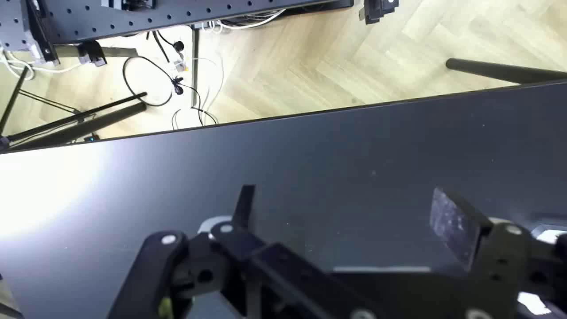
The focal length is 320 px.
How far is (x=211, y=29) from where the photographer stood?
1331 mm

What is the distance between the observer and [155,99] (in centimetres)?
151.5

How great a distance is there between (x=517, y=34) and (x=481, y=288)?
1518mm

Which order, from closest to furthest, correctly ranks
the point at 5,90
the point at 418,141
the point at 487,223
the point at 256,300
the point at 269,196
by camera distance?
the point at 256,300 → the point at 487,223 → the point at 418,141 → the point at 269,196 → the point at 5,90

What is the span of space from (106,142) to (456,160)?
64.1 centimetres

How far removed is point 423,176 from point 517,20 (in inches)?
41.24

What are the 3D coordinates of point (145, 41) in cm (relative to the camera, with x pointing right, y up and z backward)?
(-61.3, 52.5, -142.4)

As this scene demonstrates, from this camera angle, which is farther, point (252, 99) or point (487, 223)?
point (252, 99)

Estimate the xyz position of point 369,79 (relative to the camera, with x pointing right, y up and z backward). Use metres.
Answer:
(0.347, 0.339, -1.340)

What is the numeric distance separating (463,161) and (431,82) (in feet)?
2.861

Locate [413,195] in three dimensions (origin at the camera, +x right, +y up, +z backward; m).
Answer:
(0.236, -0.063, -0.599)

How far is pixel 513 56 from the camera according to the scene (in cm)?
126.8

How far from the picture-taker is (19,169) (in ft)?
2.125

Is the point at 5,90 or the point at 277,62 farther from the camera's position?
the point at 5,90

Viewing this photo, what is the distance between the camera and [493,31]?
1.239 metres

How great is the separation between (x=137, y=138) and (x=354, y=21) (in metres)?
0.985

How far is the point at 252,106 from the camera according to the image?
144.3 cm

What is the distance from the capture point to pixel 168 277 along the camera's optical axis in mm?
90

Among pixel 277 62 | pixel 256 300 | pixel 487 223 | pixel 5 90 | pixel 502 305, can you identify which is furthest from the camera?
pixel 5 90

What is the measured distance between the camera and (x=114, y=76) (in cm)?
152.4

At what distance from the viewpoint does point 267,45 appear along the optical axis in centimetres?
132.3

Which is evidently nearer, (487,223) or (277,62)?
(487,223)

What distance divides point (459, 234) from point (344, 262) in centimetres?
55.7
